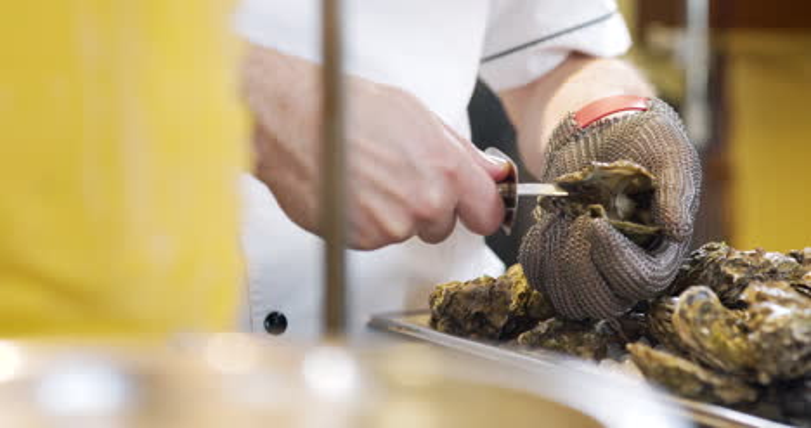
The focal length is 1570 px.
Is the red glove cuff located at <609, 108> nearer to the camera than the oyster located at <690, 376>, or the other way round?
The oyster

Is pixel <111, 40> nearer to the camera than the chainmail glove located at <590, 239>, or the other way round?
Pixel <111, 40>

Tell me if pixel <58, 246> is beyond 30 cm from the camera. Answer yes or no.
Yes

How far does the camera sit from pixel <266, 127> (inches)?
32.9 in

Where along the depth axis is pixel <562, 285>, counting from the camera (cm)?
82.6 cm

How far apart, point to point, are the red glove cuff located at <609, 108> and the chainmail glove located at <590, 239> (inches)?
4.0 in

